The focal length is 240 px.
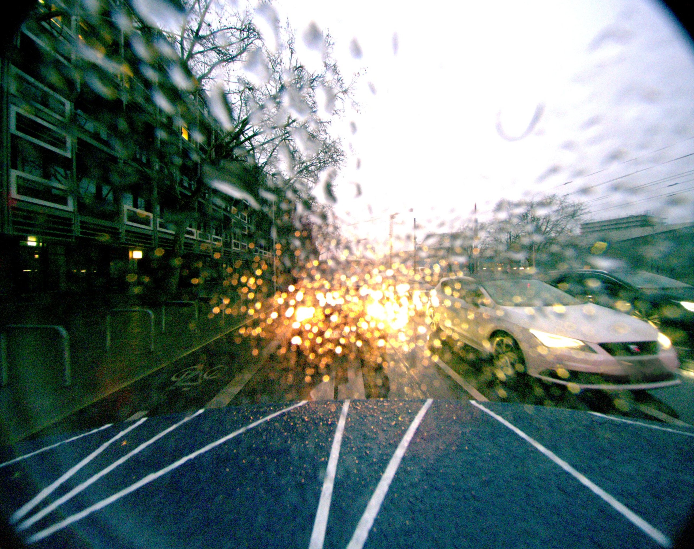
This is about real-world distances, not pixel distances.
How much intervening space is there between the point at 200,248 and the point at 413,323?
20.5 meters

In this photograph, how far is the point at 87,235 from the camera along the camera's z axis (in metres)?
13.1

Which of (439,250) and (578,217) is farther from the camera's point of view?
(439,250)

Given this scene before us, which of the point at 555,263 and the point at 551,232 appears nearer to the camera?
the point at 555,263

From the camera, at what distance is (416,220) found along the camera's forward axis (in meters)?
38.2

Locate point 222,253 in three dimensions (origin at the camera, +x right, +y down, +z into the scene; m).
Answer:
(-13.70, -2.62, 26.49)

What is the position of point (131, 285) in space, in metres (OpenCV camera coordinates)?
(-14.59, 0.53, 16.36)

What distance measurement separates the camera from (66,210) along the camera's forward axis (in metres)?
11.2

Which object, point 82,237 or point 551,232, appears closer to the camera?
point 82,237

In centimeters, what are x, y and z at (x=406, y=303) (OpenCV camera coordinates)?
(244, 111, 1024)

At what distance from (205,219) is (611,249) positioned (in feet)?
188

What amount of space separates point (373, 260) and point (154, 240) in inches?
2336

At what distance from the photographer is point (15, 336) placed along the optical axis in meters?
6.34

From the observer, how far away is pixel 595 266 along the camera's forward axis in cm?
4055

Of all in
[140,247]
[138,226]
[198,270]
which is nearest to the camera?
[138,226]

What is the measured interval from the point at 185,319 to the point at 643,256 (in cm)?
5320

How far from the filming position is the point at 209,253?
2389 cm

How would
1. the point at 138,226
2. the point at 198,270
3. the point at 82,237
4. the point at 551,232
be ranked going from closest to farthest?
the point at 82,237 < the point at 138,226 < the point at 198,270 < the point at 551,232

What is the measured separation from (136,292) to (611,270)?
195ft

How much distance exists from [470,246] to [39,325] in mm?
76708

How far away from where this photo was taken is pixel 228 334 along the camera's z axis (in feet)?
22.9

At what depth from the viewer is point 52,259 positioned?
49.4 feet

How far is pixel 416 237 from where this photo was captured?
37.7m
